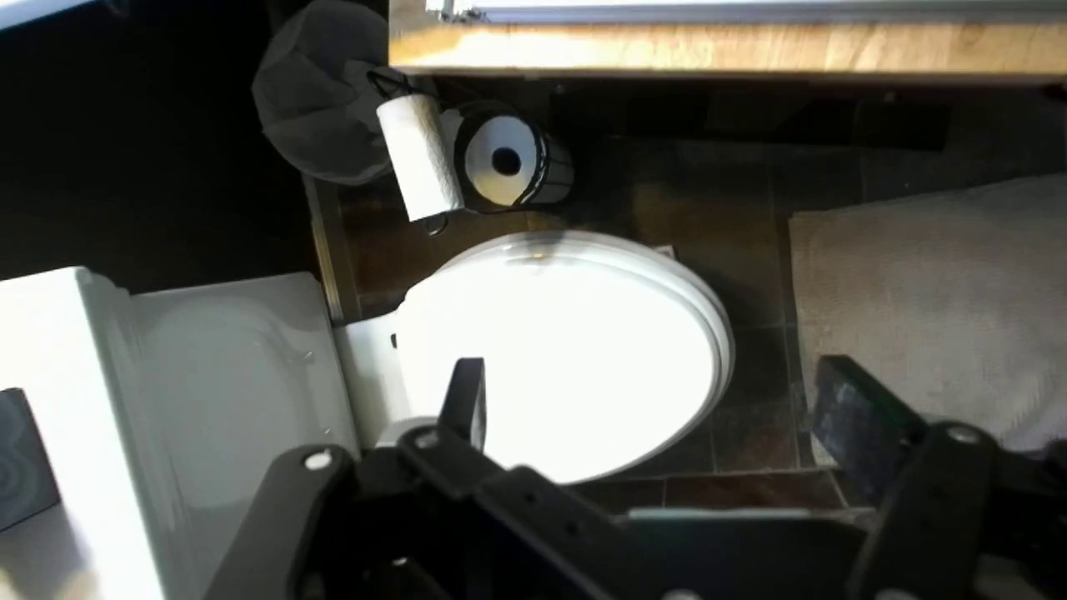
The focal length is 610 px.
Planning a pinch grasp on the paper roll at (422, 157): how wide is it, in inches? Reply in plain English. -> Side to side, the width of the paper roll at (422, 157) is about 2.2 inches.
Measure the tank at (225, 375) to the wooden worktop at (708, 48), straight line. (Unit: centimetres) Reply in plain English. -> The real-world distance between the tank at (225, 375) and the wooden worktop at (708, 48) is approximately 62.0 centimetres.
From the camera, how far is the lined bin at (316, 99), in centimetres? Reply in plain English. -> The distance between the lens and the lined bin at (316, 99) is 108.3 centimetres.
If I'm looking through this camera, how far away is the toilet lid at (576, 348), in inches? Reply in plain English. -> The toilet lid at (576, 348) has a depth from the camera of 32.3 inches.
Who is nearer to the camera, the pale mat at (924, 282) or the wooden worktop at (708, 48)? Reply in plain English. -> In this photo, of the pale mat at (924, 282) and the wooden worktop at (708, 48), the one closer to the camera is the wooden worktop.
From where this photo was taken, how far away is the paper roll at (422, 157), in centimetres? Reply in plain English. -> The paper roll at (422, 157) is at a depth of 60.4 centimetres.
